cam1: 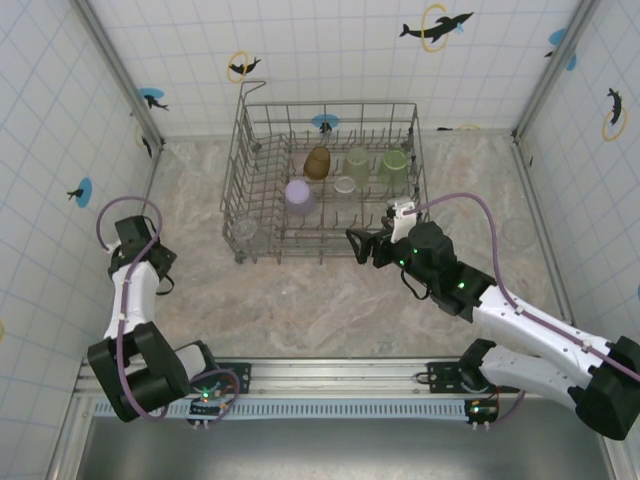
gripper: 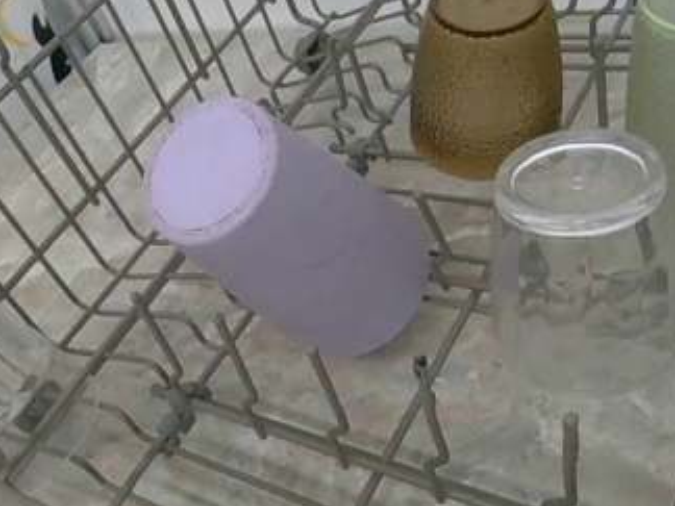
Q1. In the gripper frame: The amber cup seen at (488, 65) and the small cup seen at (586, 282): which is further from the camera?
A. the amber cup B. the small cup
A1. A. the amber cup

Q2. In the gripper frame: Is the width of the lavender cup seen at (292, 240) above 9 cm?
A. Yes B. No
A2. B. No

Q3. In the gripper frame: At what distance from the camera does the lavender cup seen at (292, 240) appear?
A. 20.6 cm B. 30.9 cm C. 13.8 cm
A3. B. 30.9 cm

